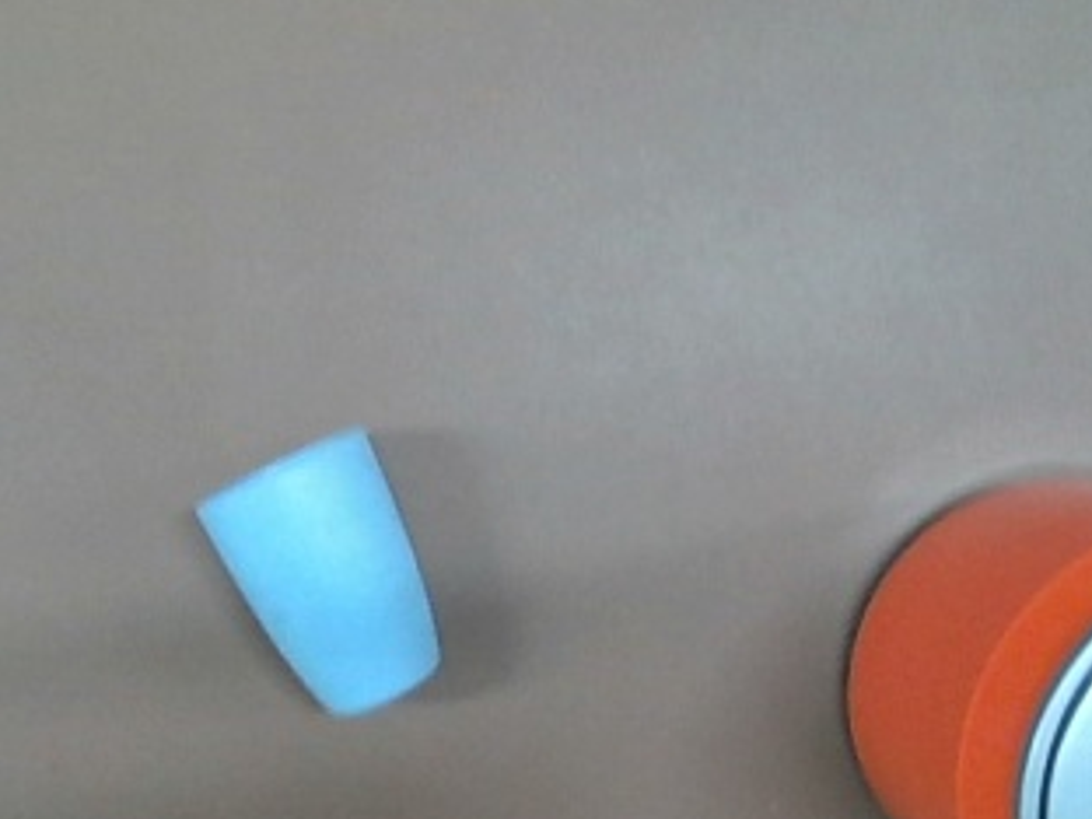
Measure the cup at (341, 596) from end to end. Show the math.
Physical span ~ 11.2 cm
Endpoints: (274, 462), (395, 703)
Apparent span = sqrt((395 - 274)**2 + (703 - 462)**2) = 270 px
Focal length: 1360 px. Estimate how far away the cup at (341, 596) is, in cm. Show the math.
Distance = focal length * physical span / apparent span = 1360 * 11.2 / 270 = 56.4 cm
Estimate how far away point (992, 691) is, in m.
0.434
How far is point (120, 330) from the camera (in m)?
0.597
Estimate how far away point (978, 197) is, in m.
0.576
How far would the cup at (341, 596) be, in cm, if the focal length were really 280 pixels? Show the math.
Distance = focal length * physical span / apparent span = 280 * 11.2 / 270 = 11.6 cm
